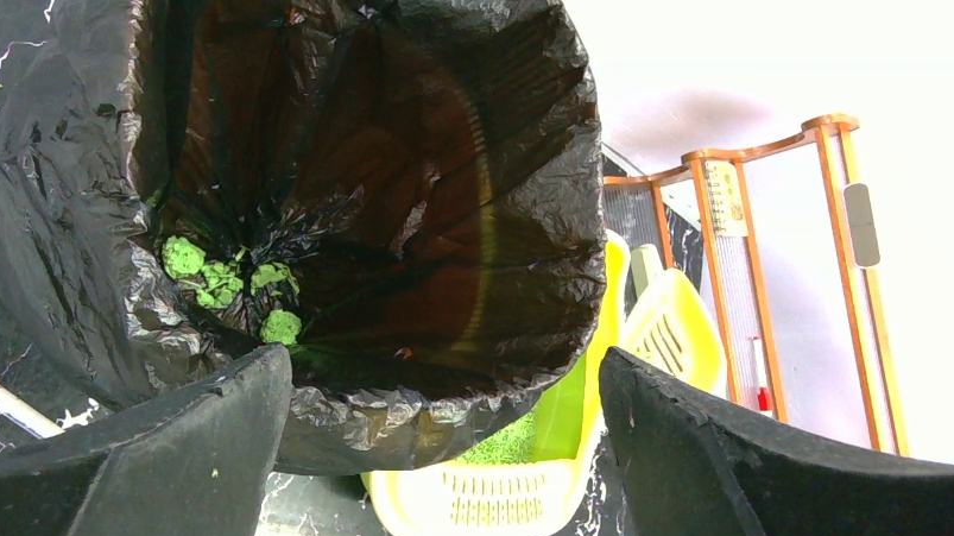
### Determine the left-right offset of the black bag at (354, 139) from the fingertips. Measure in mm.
Just about 79 mm to the left.

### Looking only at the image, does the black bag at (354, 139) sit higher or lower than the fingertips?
The black bag at (354, 139) is higher in the image.

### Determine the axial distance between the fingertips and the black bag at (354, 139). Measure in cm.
Around 28.9 cm forward.

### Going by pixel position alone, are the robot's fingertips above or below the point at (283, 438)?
The robot's fingertips appear above the point at (283, 438) in the picture.

